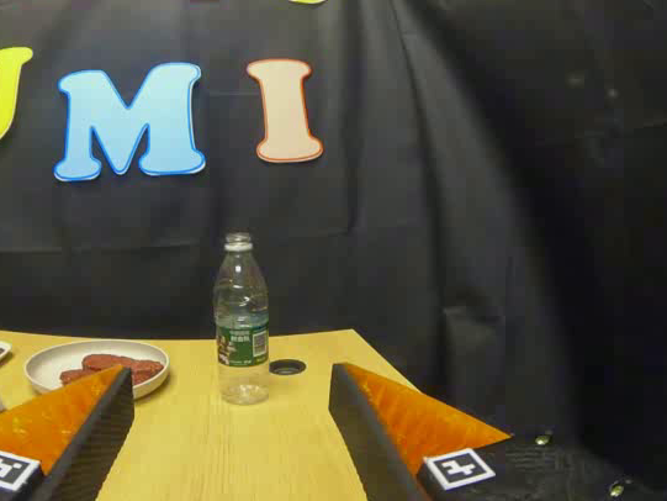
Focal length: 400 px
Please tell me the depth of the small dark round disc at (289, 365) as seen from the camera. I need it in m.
0.563 metres

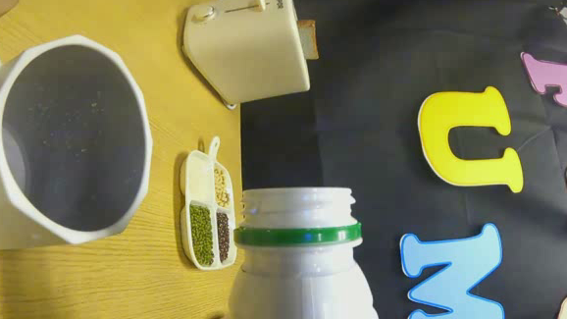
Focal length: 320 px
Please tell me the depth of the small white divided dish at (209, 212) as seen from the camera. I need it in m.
0.387 metres

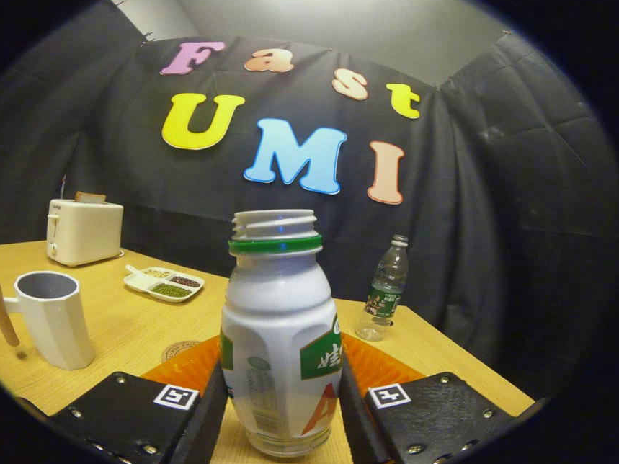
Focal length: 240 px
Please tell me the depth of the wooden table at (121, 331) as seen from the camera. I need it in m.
0.205 metres

